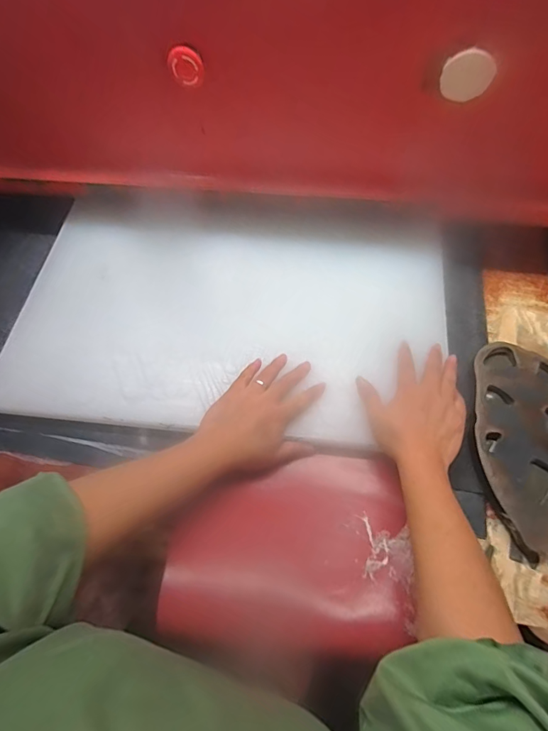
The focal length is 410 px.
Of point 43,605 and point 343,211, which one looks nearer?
point 43,605

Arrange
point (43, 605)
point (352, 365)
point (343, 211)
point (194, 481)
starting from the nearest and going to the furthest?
point (43, 605)
point (194, 481)
point (352, 365)
point (343, 211)

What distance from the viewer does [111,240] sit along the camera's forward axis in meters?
0.639

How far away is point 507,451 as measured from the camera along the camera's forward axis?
46.4 cm

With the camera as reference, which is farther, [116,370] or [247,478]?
[116,370]

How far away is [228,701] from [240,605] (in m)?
0.134

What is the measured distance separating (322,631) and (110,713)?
0.209 m

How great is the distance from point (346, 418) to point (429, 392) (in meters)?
0.102

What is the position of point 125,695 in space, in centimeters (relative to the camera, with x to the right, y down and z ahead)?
(-8.7, 19.5, 24.5)

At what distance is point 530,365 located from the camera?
0.511 m

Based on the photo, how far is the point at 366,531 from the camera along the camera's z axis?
1.419ft

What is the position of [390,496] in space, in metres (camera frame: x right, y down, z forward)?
(0.134, 0.149, 0.458)

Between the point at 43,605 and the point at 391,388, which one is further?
the point at 391,388

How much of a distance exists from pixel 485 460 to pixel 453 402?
0.076 metres

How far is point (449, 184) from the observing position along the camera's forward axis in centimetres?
50.4

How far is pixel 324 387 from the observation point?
0.507m

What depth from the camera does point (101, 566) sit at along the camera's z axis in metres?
1.038

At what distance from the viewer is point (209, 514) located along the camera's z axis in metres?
0.446

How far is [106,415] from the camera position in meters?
0.520

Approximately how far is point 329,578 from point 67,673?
240 mm

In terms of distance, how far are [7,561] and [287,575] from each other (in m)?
0.245

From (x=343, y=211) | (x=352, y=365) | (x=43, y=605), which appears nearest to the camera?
(x=43, y=605)

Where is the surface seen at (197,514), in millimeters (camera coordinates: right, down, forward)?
(-82, 162, 447)
